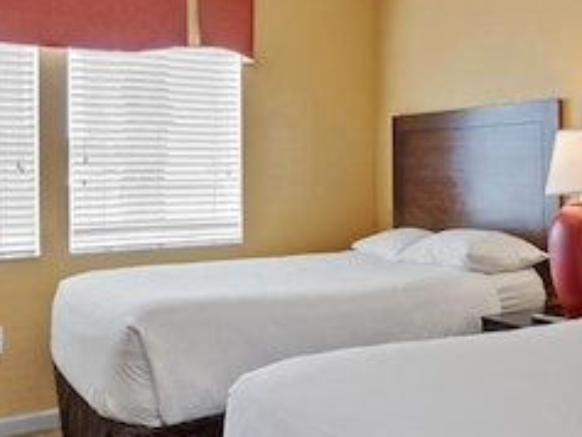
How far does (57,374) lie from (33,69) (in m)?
1.38

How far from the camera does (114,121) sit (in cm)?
396

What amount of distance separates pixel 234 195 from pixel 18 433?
1.47 metres

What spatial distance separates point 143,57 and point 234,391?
2.60 metres

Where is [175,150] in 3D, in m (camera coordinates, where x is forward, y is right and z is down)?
(4.11, -0.56, -0.35)

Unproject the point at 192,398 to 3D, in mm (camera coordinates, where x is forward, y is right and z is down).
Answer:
(2586, -289, 558)

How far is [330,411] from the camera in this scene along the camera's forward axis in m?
1.45

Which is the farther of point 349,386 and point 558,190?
point 558,190

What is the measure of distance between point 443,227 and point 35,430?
212cm

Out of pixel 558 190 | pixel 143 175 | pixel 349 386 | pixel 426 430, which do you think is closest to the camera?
pixel 426 430

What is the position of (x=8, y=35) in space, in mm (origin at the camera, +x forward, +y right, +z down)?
(3647, -1214, -817)

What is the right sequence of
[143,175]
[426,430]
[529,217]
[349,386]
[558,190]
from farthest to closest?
[143,175] > [529,217] > [558,190] > [349,386] > [426,430]

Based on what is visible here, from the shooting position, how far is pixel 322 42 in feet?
14.5

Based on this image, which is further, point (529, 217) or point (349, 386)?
point (529, 217)

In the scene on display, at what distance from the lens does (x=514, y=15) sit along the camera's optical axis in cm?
351

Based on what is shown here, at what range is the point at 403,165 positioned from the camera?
433 cm

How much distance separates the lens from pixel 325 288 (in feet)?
9.50

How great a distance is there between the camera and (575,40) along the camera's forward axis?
3.16 m

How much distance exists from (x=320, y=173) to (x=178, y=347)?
6.79 feet

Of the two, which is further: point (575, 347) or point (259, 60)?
point (259, 60)

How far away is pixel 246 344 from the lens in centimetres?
266

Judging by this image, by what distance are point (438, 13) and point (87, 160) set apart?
1.91 m

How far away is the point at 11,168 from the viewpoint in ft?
12.4
